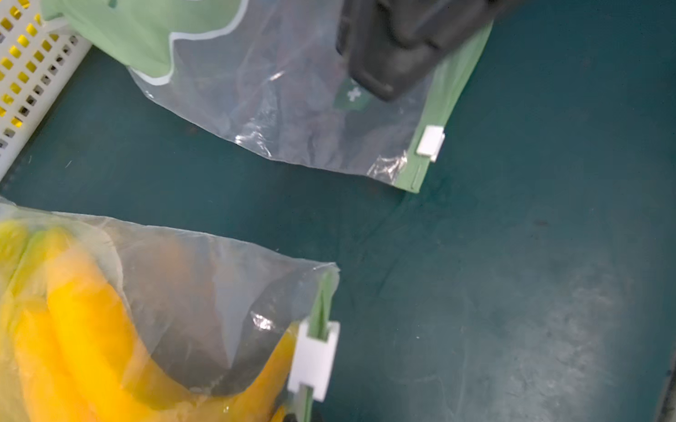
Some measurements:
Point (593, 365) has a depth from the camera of 13.8 centimeters.
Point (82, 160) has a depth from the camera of 22.0 centimeters.
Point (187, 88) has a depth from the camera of 20.8 centimeters.
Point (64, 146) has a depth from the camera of 22.8 centimeters.
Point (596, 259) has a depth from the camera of 15.2 centimeters.
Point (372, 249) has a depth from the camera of 16.6 centimeters.
